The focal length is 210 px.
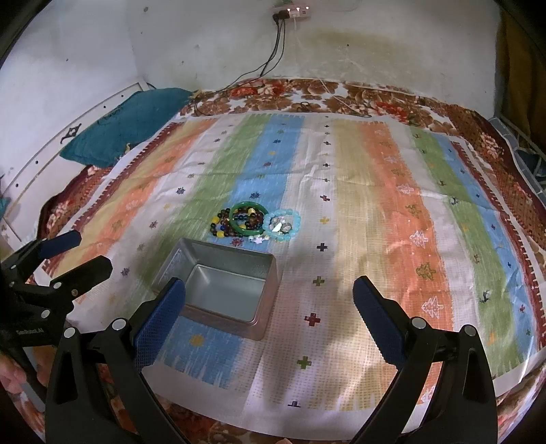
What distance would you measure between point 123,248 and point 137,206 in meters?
0.129

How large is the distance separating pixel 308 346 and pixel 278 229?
0.197 m

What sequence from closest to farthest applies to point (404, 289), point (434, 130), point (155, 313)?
point (155, 313), point (404, 289), point (434, 130)

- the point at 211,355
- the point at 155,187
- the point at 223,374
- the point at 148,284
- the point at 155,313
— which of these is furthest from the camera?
the point at 155,187

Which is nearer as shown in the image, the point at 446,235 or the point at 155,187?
the point at 446,235

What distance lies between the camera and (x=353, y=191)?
39.9 cm

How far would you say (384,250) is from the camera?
1.009ft

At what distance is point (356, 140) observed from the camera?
21.35 inches

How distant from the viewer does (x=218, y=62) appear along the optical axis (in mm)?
823

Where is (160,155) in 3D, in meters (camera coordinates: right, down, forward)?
(-0.374, -0.225, 0.605)

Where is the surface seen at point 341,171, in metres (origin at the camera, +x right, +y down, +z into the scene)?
(0.154, -0.115, 0.442)

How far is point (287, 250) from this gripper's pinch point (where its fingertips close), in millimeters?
201

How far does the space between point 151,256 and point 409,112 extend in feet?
3.267

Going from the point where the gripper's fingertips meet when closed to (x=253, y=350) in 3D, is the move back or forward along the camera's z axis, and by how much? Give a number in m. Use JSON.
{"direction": "forward", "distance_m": 0.093}

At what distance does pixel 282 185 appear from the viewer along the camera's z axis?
1.417ft

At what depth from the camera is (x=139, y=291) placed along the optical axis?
0.284 metres

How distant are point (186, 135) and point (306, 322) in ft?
2.376

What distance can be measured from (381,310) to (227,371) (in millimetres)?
212

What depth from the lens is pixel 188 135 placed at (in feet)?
2.207

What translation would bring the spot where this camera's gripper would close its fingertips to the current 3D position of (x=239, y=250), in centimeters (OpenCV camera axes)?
(-4.3, -0.2, 13.3)

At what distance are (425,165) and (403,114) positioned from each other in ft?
1.140

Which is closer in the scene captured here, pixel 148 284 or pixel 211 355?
pixel 211 355

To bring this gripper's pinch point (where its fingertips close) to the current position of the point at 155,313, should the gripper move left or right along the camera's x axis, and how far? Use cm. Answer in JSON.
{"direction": "left", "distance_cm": 5.2}

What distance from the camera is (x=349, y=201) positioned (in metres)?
0.381

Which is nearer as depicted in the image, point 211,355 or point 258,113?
point 211,355

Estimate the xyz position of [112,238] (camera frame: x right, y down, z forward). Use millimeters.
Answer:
(-359, 33, 372)

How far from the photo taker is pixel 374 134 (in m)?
0.578
